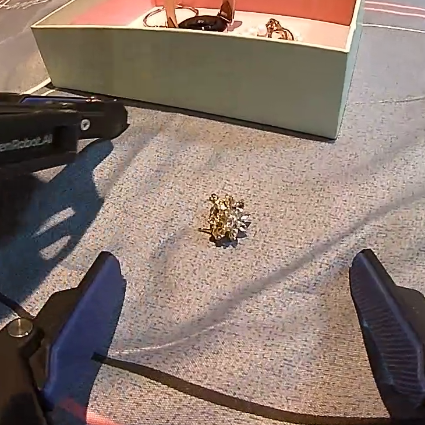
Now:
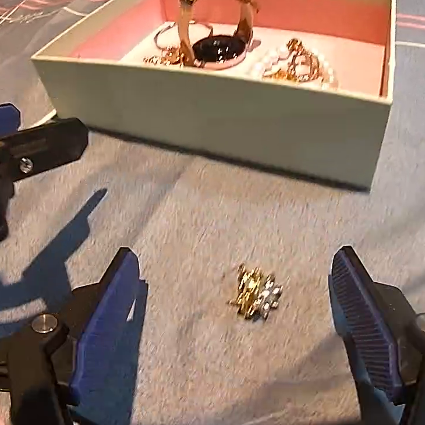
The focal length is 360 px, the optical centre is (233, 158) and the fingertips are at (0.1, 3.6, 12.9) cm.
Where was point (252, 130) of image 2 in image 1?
[228, 84]
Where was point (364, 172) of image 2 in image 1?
[329, 123]
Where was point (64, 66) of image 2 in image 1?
[63, 34]
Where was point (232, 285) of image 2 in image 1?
[204, 214]
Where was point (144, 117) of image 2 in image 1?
[131, 81]
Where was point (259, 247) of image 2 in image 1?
[230, 182]
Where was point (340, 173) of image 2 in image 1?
[308, 126]
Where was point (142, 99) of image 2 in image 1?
[131, 60]
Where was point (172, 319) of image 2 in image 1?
[147, 244]
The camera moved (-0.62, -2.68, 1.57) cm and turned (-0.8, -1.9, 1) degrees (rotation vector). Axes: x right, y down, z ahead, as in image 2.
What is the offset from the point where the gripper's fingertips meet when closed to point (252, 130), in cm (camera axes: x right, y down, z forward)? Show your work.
In image 1: (228, 84)
Lens distortion: small
With the camera's turn undone = (228, 84) rotated by (0.8, 1.9, -1) degrees = (239, 79)
Parallax in y = 79 − 130 = -51 px
Pixels from centre = 79 − 158 = -79 px
Depth = (focal length × move down − pixels from centre × move ahead) / parallax = (360 × (-2.68) − (-79) × 1.57) / (-51) = (-964.8 − (-124.03)) / (-51) = -840.77 / (-51) = 16.5 cm
Right of the camera = (x − centre x) × depth / focal length = (252 − 233) × 16.5 / 360 = 0.9 cm
Down from the camera = (y − centre y) × depth / focal length = (130 − 158) × 16.5 / 360 = -1.3 cm
From the fingertips = (right, down, depth) − fingertips = (0.9, -1.3, 16.5) − (0.1, 3.6, 12.9) = (0.8, -4.9, 3.6) cm
If I closed now, would that point be between the fingertips? no
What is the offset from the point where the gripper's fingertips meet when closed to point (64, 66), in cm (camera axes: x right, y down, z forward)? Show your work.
In image 1: (63, 34)
Lens distortion: too large to triangulate
Depth by eye ≈ 17.5 cm
Right of the camera ≈ -9.2 cm
Down from the camera ≈ -5.0 cm
From the fingertips = (right, down, depth) − fingertips = (-9.2, -5.0, 17.5) − (0.1, 3.6, 12.9) = (-9.3, -8.6, 4.6) cm
If I closed now, would that point be between the fingertips? no
